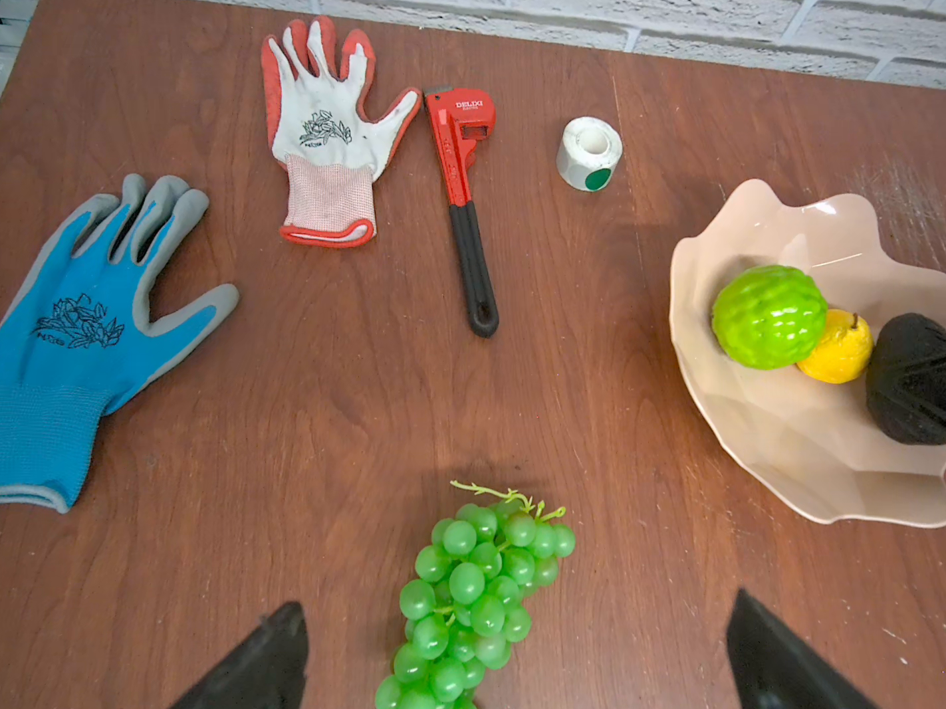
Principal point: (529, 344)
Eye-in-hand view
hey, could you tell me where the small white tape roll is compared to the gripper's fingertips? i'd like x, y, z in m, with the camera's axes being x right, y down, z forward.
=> (0.064, -0.232, 0.305)
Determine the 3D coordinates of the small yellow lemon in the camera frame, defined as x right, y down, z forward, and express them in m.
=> (0.241, -0.001, 0.343)
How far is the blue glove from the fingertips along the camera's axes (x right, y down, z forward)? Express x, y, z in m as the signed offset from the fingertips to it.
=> (-0.284, -0.060, 0.194)
